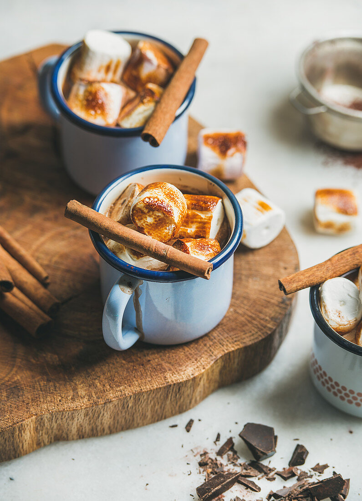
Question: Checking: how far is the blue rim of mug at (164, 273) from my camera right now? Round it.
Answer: 0.46 meters from the camera.

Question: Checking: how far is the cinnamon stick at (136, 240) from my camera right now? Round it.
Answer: 0.46 meters from the camera.

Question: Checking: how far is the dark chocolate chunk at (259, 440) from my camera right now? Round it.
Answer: 0.50 meters from the camera.

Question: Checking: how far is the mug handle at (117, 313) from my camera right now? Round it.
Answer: 0.46 meters from the camera.

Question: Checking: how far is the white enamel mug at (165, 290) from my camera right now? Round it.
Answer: 0.47 meters from the camera.

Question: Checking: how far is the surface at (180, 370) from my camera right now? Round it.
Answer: 0.50 meters from the camera.

